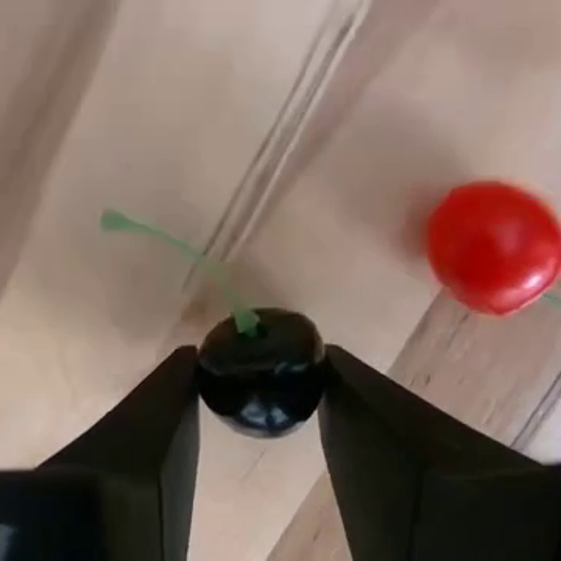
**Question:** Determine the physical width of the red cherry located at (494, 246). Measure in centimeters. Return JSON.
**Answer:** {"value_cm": 2.5}

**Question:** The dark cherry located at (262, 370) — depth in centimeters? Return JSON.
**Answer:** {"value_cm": 9.4}

